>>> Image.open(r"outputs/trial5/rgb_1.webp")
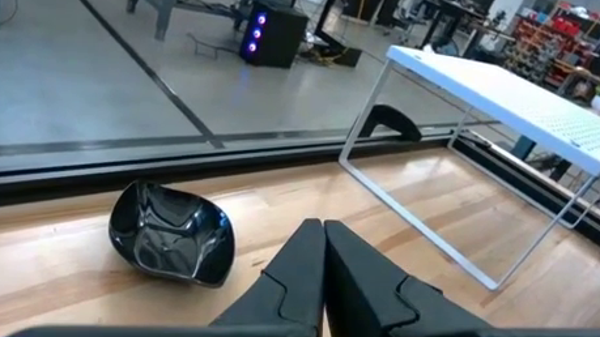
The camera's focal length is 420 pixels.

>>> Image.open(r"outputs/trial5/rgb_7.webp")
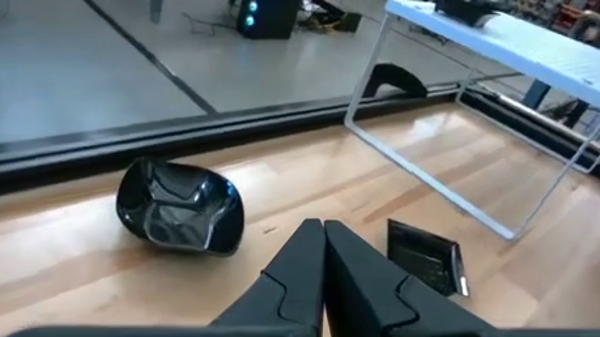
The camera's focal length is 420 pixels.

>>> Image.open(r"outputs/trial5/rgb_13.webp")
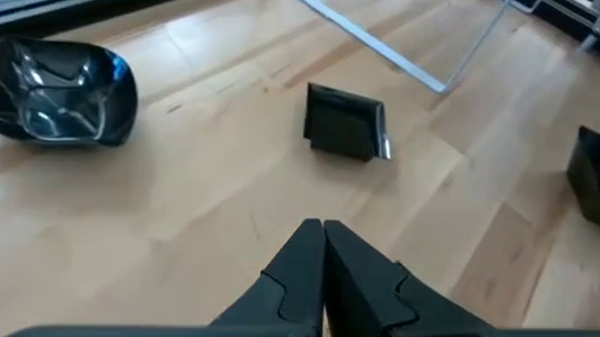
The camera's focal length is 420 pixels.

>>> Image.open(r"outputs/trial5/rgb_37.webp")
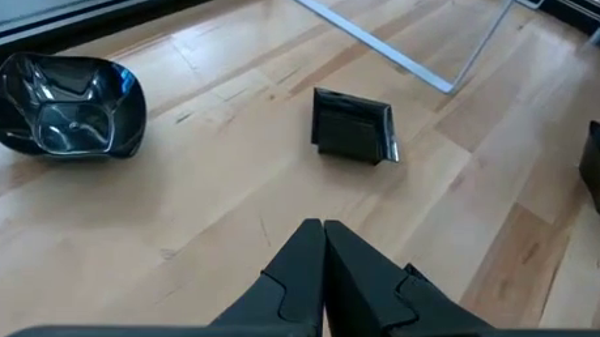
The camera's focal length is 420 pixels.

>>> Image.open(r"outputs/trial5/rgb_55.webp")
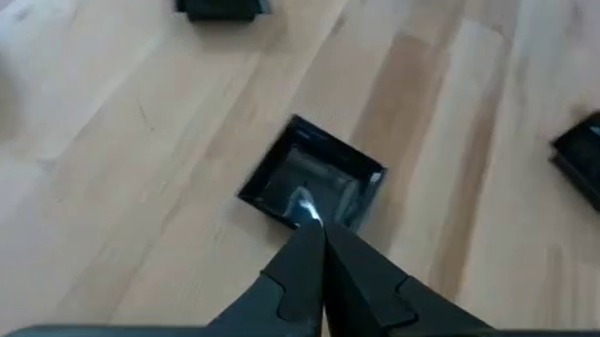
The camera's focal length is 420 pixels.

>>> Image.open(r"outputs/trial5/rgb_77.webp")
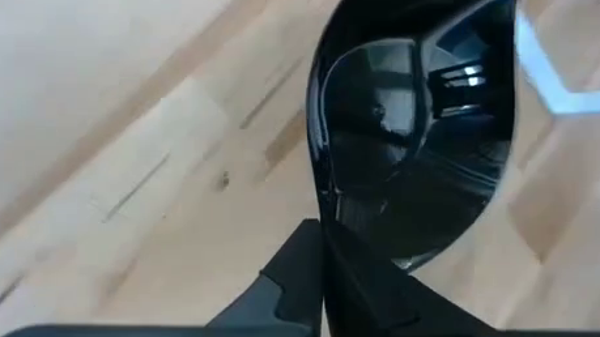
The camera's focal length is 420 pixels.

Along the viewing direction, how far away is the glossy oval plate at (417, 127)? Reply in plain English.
The depth of the glossy oval plate at (417, 127) is 0.4 ft.
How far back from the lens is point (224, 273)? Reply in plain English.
The depth of point (224, 273) is 0.4 ft.
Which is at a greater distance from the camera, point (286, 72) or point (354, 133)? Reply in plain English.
In terms of distance to the camera, between point (286, 72) and point (354, 133) the larger belongs to point (286, 72).
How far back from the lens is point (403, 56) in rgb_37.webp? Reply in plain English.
Point (403, 56) in rgb_37.webp has a depth from the camera of 1.4 ft.
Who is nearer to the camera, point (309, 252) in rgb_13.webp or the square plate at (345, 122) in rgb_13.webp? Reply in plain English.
Of point (309, 252) in rgb_13.webp and the square plate at (345, 122) in rgb_13.webp, the lower depth value goes to point (309, 252) in rgb_13.webp.
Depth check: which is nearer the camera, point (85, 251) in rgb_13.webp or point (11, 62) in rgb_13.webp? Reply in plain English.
Looking at point (85, 251) in rgb_13.webp and point (11, 62) in rgb_13.webp, the camera sits closer to point (85, 251) in rgb_13.webp.
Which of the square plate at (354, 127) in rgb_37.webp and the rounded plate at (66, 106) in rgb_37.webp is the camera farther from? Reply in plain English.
Depth comparison of the square plate at (354, 127) in rgb_37.webp and the rounded plate at (66, 106) in rgb_37.webp: the farther is the square plate.
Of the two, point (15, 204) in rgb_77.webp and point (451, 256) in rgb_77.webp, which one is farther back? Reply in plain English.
Comparing how far point (15, 204) in rgb_77.webp and point (451, 256) in rgb_77.webp are from the camera, the farther is point (451, 256) in rgb_77.webp.
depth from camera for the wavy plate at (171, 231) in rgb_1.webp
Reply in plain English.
The range from the camera to the wavy plate at (171, 231) in rgb_1.webp is 1.0 ft.
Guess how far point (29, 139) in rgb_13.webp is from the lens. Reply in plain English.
Measured from the camera, point (29, 139) in rgb_13.webp is 0.7 ft away.
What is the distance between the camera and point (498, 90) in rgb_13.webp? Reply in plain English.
Point (498, 90) in rgb_13.webp has a depth from the camera of 1.4 ft.
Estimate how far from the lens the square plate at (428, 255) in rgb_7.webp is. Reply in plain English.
The picture puts the square plate at (428, 255) in rgb_7.webp at a depth of 1.1 ft.
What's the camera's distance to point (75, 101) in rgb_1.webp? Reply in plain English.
Point (75, 101) in rgb_1.webp appears at a camera distance of 6.9 ft.
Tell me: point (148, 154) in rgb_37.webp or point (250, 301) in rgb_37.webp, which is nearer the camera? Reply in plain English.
Comparing point (148, 154) in rgb_37.webp with point (250, 301) in rgb_37.webp, the nearer to the camera is point (250, 301) in rgb_37.webp.
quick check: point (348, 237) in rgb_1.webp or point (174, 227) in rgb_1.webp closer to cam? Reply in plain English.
Checking point (348, 237) in rgb_1.webp against point (174, 227) in rgb_1.webp, the one with less depth is point (348, 237) in rgb_1.webp.
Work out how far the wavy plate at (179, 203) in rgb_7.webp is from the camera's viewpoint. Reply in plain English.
The estimated depth of the wavy plate at (179, 203) in rgb_7.webp from the camera is 1.0 ft.
